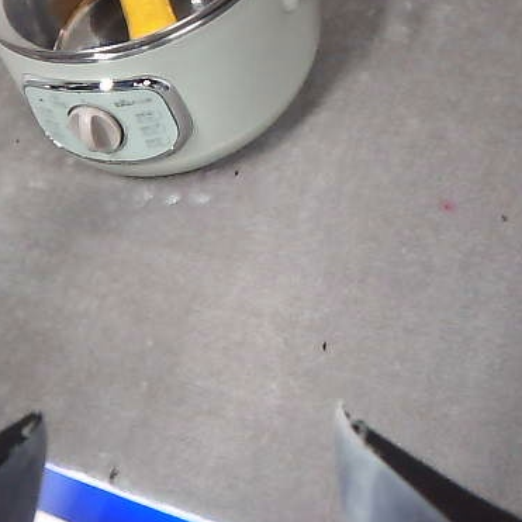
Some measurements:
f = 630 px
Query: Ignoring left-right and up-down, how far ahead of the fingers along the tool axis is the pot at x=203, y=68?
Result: Approximately 33.3 centimeters.
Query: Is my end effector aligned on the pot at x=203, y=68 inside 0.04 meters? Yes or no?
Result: No.
